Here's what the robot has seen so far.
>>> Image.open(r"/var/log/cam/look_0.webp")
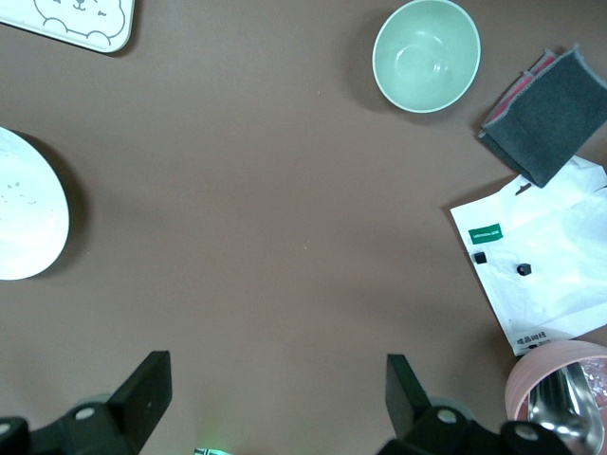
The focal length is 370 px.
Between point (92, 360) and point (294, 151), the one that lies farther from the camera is point (92, 360).
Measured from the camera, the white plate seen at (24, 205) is 53.1 cm away.
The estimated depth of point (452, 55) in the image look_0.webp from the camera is 43.6 cm.
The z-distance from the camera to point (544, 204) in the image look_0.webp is 49.8 cm.
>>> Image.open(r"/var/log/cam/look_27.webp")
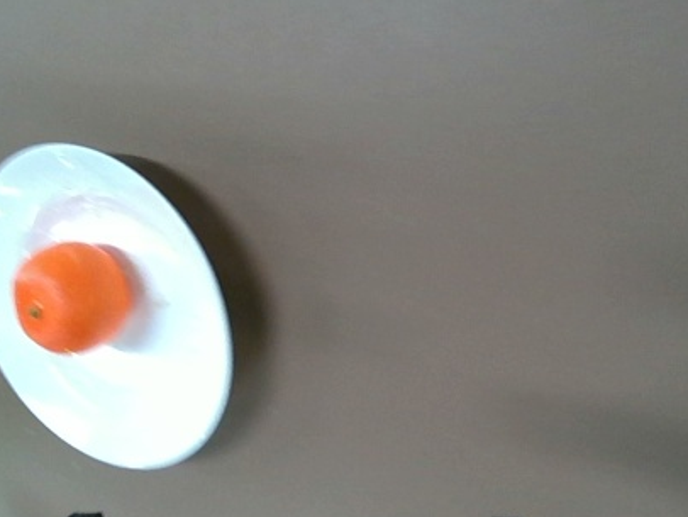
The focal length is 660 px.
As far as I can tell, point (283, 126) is 37.5 cm from the camera.
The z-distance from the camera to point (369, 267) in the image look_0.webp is 54.1 cm.
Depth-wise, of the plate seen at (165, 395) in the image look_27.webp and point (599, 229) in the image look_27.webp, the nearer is point (599, 229) in the image look_27.webp.
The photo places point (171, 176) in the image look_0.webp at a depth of 51.6 cm.
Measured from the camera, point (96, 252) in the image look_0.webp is 55.4 cm away.
